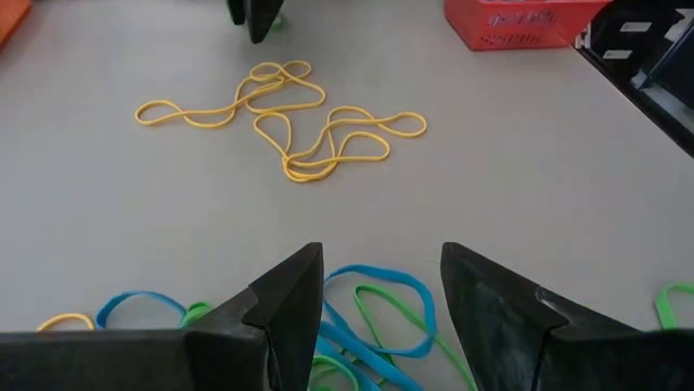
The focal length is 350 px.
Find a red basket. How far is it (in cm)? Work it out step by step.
Pixel: (497, 25)
Edges: (451, 24), (587, 24)
Apparent span = 587 − 451 = 136 px
Actual span ≈ 14.8 cm
Depth = focal length × actual span ÷ apparent span = 350 × 14.8 ÷ 136 = 38.1 cm
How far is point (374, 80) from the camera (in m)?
0.340
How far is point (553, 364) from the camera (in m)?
0.056
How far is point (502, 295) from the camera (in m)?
0.071
